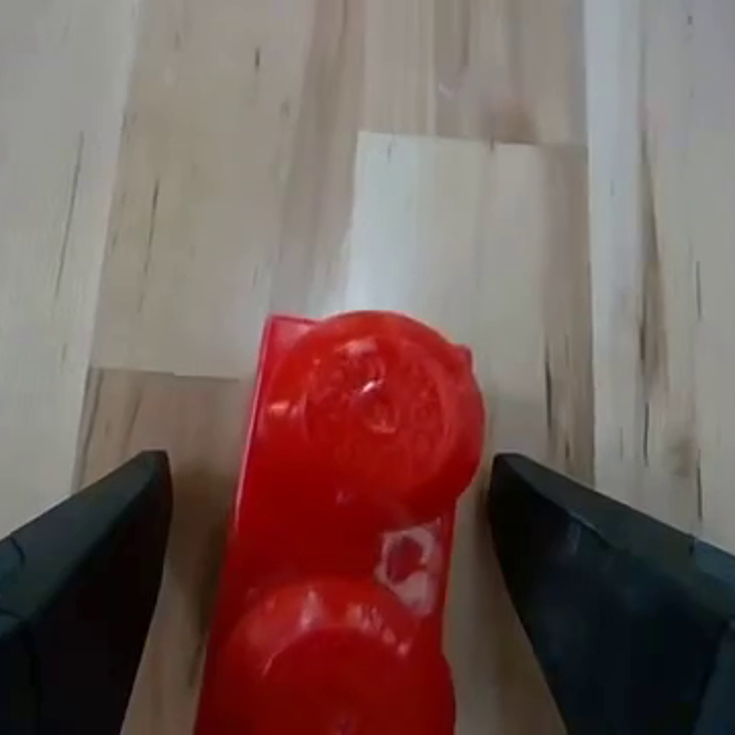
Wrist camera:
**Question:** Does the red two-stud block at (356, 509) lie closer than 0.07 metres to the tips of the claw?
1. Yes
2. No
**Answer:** 1.

